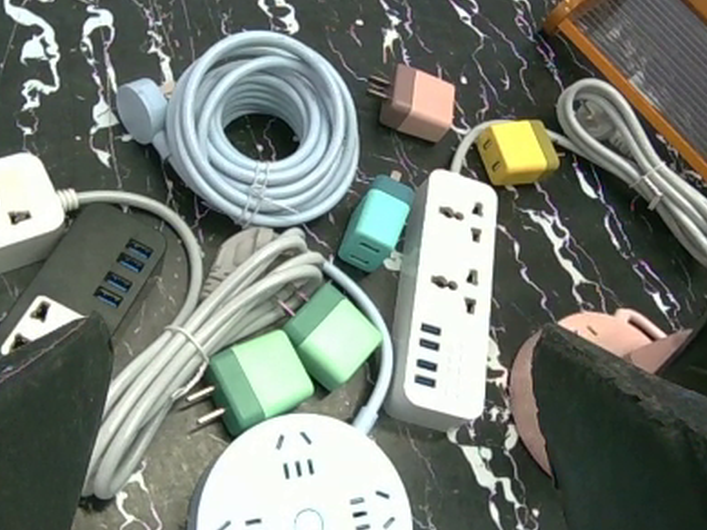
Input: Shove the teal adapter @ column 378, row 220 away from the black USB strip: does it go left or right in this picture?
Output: right
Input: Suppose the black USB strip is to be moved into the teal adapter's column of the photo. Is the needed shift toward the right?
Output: yes
